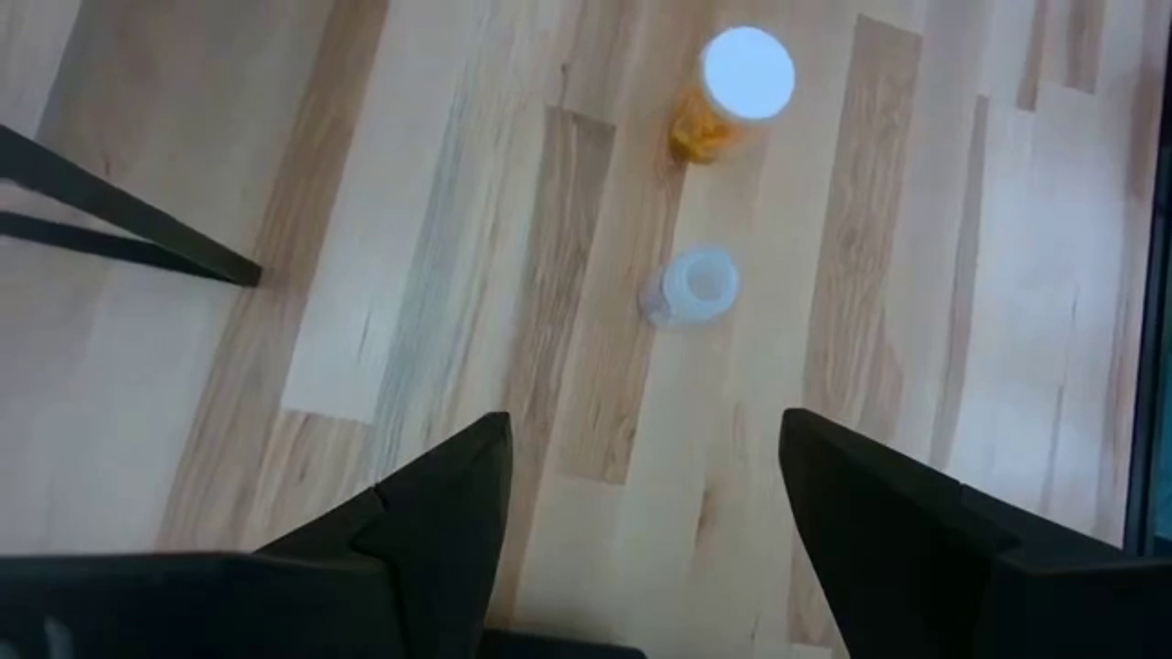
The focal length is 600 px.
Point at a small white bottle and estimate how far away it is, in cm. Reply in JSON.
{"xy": [689, 291], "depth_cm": 26.4}
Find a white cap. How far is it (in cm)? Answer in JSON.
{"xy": [751, 75], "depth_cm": 27.2}
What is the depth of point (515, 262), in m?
0.31
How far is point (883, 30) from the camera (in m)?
0.37
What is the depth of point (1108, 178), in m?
0.39
